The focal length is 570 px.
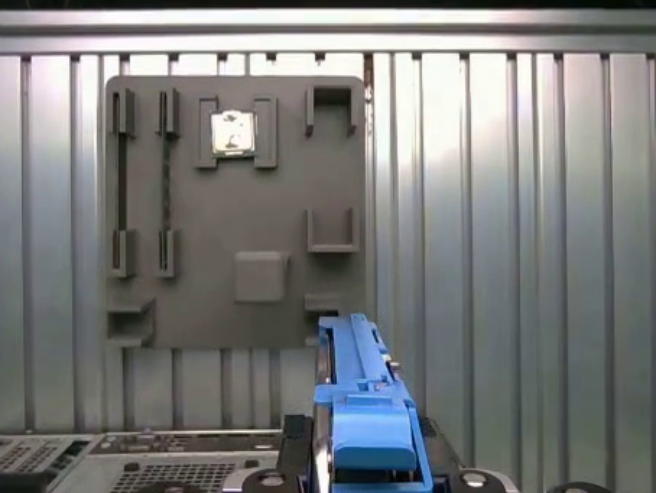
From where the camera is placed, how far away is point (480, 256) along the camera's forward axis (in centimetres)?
46.9

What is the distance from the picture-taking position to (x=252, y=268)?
31.9 cm

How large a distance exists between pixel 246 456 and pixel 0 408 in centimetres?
21.2

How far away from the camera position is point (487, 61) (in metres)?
0.463

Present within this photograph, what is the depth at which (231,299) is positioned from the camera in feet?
1.499

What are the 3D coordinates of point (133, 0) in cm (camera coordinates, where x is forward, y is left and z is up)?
(125.3, 43.8, 55.4)

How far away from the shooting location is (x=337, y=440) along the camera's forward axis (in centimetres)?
12.6

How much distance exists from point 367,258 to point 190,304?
147mm

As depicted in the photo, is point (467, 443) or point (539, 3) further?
point (539, 3)

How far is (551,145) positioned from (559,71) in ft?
0.207

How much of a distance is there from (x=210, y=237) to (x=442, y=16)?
0.261m

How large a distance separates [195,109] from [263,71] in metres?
0.063

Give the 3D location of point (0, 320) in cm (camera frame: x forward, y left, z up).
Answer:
(45.8, 26.3, -5.9)

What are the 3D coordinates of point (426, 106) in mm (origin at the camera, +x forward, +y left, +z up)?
(463, -81, 115)

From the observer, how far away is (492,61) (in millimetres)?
463

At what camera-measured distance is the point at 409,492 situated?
0.120 metres

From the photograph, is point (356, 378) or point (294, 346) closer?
point (356, 378)

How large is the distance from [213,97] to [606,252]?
0.343m

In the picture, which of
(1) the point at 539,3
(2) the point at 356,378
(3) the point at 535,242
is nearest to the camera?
(2) the point at 356,378

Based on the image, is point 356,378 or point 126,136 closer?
point 356,378

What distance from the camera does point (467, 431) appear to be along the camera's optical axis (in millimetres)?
475

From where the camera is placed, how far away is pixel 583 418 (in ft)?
1.565

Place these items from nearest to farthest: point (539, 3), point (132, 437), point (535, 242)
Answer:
point (132, 437)
point (535, 242)
point (539, 3)
